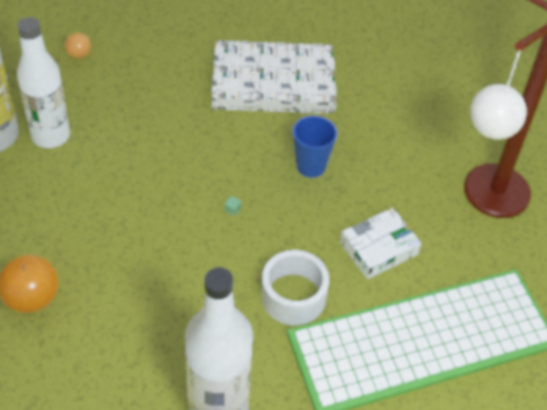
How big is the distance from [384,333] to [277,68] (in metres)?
0.529

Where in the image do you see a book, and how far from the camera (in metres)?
[274, 77], 1.529 metres

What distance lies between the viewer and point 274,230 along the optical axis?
1.365 metres

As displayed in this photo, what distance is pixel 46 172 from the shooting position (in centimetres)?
141.5

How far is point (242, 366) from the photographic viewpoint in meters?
1.046

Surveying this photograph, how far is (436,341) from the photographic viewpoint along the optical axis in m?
1.239

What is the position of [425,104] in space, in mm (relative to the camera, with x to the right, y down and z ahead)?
(264, -174, 1544)

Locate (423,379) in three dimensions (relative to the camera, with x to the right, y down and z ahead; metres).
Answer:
(0.200, 0.231, 1.207)

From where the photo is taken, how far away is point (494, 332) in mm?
1255

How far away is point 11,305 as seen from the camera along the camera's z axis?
1224mm

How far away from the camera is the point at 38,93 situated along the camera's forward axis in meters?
1.350

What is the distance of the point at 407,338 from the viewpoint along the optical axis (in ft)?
4.070
